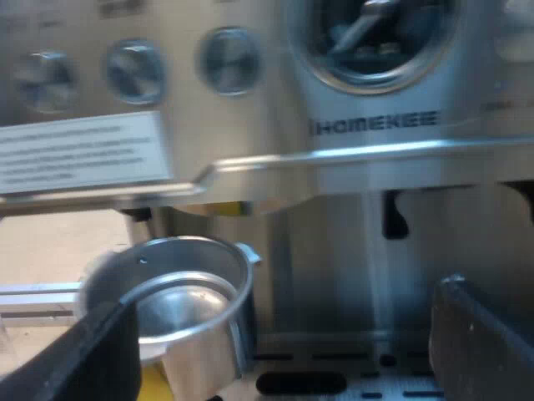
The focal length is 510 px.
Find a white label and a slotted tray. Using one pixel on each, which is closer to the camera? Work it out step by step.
White label: at (79, 154), depth ≈ 17.6 cm
Slotted tray: at (334, 376), depth ≈ 32.0 cm
Compare the depths: 17.6 < 32.0
Closer: white label
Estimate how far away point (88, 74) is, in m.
0.16
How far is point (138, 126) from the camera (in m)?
0.17
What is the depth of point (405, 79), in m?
0.15
